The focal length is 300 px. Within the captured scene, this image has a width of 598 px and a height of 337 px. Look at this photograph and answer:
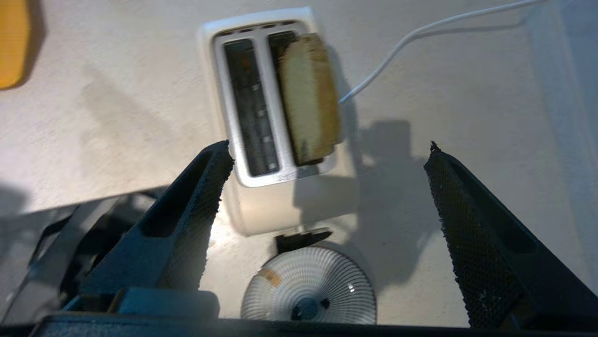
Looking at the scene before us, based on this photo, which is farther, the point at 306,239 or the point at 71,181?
the point at 71,181

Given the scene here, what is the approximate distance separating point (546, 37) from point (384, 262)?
16.99 inches

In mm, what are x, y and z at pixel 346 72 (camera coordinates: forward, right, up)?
(462, 70, 148)

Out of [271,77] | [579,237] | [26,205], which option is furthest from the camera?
[579,237]

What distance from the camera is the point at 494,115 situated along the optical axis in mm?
481

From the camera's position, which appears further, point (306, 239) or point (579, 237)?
point (579, 237)

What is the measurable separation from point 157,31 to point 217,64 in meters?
0.23

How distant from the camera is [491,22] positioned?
49.0cm

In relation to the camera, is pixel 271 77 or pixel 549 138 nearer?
pixel 271 77

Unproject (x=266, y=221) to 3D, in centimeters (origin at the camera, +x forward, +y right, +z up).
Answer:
(27.7, -3.2, -4.7)

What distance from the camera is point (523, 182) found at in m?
0.48

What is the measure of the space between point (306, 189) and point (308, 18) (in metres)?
0.17

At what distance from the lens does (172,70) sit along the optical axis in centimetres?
43.8

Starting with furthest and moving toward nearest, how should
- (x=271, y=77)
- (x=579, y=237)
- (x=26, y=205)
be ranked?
(x=579, y=237) > (x=26, y=205) > (x=271, y=77)

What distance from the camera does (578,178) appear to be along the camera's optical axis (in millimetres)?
467

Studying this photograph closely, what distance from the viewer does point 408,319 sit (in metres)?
0.45

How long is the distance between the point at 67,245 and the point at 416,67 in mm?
1140

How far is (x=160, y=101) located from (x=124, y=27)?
0.396 feet

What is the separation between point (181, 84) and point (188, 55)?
44mm

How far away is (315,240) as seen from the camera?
0.31 m

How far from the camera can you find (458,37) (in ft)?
1.58

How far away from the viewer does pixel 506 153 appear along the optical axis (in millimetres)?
478

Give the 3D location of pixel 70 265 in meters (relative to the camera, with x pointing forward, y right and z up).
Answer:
(0.970, -0.745, -0.309)
